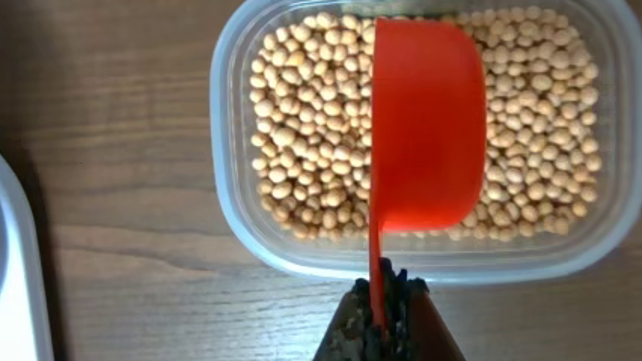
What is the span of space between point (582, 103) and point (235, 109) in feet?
0.442

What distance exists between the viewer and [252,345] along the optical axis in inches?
11.06

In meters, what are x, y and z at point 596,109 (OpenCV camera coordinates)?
(0.106, -0.027, 0.176)

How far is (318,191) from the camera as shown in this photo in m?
0.205

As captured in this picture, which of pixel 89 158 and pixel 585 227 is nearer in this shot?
pixel 585 227

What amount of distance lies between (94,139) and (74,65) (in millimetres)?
41

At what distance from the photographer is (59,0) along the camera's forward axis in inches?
10.76

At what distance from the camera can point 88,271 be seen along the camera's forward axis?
11.57 inches

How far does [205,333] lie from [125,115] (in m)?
0.128

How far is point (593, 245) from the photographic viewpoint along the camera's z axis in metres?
0.171

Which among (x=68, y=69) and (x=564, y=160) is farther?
(x=68, y=69)

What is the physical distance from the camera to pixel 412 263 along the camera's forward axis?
0.192 meters

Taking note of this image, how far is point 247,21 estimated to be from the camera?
7.18 inches

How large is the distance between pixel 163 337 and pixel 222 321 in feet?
0.121

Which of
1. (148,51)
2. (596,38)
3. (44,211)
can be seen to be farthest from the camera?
(44,211)

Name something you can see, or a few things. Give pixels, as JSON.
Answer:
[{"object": "red scoop", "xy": [424, 125]}]

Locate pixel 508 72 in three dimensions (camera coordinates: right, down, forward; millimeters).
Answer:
(76, -43, 189)

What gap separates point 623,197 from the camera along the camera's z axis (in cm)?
16.7
